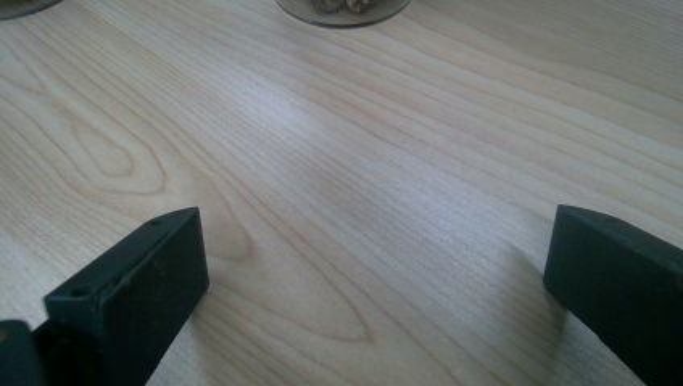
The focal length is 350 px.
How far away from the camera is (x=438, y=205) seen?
16.4 centimetres

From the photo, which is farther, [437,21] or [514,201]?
[437,21]

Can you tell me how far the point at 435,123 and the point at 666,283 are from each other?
0.132m

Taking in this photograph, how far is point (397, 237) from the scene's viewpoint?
0.156 meters

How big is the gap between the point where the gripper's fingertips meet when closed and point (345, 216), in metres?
0.050

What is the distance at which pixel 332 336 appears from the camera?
137 millimetres

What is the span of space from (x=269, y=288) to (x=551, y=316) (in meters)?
0.114

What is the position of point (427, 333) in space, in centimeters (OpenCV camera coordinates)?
(3.4, 5.5, 13.7)

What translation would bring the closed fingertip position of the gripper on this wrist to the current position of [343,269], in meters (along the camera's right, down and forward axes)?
(-0.008, 0.026, 0.038)

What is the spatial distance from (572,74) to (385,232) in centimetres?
14.9

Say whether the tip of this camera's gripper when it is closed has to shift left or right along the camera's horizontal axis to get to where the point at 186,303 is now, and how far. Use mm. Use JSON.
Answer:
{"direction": "left", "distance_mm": 48}

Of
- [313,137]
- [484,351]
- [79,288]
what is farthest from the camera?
[313,137]

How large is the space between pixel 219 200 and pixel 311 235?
0.049m

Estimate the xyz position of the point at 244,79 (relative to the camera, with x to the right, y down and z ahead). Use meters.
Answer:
(-0.057, -0.067, 0.206)

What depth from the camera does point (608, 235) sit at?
0.268 feet

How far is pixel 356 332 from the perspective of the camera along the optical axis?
0.138m

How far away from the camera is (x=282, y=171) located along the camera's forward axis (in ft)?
0.573

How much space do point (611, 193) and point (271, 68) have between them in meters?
0.191

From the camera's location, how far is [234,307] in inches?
5.61

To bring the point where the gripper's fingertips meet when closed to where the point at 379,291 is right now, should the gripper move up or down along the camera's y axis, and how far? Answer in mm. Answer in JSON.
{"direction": "down", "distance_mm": 35}

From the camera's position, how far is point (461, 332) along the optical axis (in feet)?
0.449

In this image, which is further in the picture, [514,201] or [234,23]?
[234,23]

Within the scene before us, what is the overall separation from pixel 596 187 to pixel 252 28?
0.218m

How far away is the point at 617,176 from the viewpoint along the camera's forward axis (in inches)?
6.62

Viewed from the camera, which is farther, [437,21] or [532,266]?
[437,21]

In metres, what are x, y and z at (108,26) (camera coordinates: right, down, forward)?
(-0.156, -0.112, 0.233)

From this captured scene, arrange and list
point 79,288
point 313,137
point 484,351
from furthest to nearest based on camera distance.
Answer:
point 313,137, point 484,351, point 79,288
